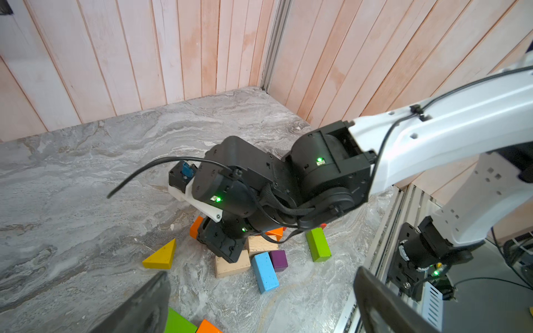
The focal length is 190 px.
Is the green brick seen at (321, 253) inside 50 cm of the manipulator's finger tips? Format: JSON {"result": true}
